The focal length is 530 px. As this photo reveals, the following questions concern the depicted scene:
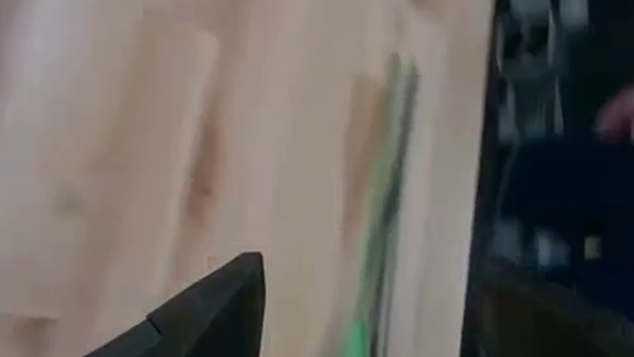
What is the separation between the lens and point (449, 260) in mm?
369

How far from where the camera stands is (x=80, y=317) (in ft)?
0.74

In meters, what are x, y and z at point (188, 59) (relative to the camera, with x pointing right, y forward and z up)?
(-0.064, 0.267, 0.060)

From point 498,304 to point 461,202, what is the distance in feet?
0.98

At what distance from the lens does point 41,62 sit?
0.23 metres

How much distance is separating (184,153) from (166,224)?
36 mm

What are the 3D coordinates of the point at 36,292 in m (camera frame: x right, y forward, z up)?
(-0.115, 0.217, -0.047)

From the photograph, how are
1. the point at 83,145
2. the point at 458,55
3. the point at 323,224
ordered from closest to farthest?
the point at 83,145 < the point at 323,224 < the point at 458,55

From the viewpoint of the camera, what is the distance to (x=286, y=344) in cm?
28.5

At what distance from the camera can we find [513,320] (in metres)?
0.09

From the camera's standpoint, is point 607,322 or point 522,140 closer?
point 607,322

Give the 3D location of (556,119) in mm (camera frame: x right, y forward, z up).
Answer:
(200, 432, 49)

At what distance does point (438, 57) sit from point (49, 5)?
0.25m

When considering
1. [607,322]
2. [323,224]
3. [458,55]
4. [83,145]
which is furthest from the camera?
[458,55]

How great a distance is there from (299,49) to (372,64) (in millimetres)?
57

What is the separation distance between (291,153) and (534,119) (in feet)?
0.75

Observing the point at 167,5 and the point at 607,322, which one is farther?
the point at 167,5

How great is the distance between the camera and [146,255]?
24.5 cm

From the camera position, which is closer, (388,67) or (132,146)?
(132,146)

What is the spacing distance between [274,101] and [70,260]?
0.435 feet

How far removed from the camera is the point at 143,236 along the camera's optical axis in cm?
24.5

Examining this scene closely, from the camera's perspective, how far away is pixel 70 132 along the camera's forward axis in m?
0.23

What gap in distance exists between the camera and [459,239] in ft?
1.24
